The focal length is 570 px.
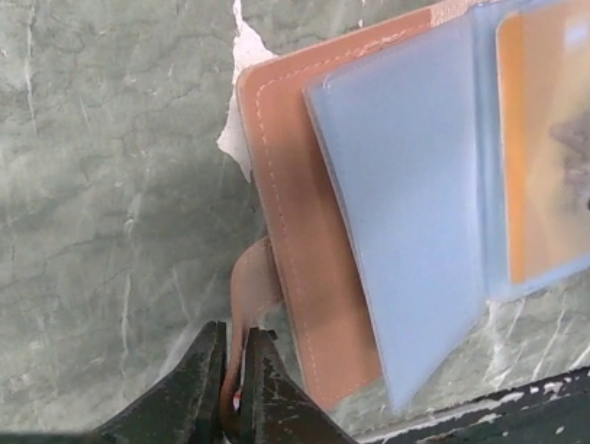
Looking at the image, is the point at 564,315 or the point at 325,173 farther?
the point at 564,315

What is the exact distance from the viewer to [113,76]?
0.450ft

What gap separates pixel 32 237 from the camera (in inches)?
5.55

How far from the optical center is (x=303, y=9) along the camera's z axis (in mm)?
150

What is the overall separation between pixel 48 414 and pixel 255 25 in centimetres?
12.2

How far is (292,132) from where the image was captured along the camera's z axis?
0.15 meters

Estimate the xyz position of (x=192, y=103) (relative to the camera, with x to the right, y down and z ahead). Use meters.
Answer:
(-0.026, -0.030, 0.147)

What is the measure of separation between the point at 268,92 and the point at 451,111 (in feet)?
0.17

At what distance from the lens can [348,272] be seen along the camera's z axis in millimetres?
167

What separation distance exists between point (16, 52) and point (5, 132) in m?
0.02

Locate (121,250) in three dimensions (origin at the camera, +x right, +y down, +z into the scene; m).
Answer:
(-0.047, 0.008, 0.151)

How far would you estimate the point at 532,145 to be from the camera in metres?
0.18

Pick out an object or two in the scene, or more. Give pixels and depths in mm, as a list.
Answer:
- gold card (571,141): 184 mm

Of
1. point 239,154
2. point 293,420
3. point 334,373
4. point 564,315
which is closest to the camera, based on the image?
point 293,420

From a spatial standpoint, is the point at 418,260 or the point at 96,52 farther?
the point at 418,260

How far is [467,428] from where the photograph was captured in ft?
0.75

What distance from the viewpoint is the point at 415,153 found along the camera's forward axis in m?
0.16

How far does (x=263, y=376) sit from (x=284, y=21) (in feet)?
0.30
